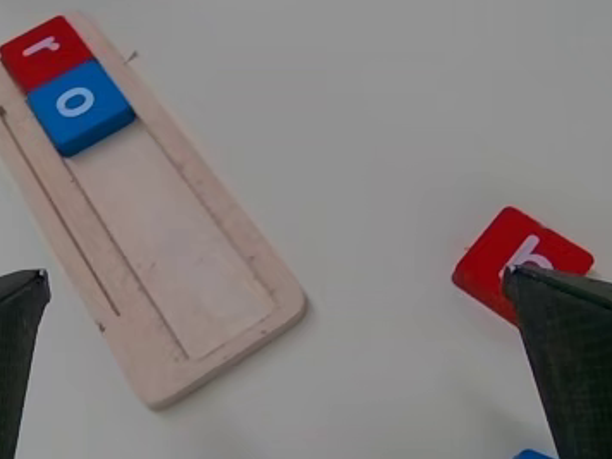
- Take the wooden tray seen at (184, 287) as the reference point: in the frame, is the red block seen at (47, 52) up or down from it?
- up
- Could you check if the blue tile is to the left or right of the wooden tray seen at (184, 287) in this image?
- left
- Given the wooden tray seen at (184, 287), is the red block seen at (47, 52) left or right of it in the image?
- left
